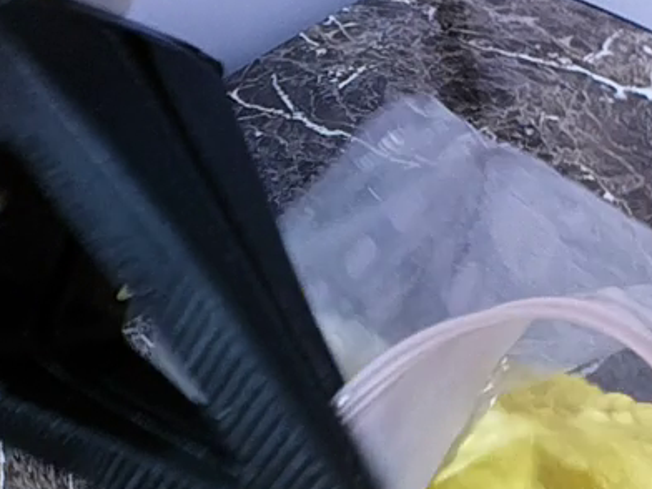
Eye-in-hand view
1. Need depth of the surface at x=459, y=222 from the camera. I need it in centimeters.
Around 39.0 cm.
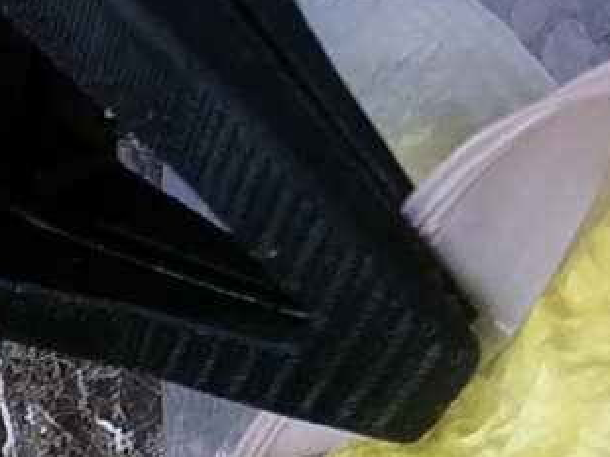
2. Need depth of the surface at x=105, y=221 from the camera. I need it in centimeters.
Around 8.4 cm.
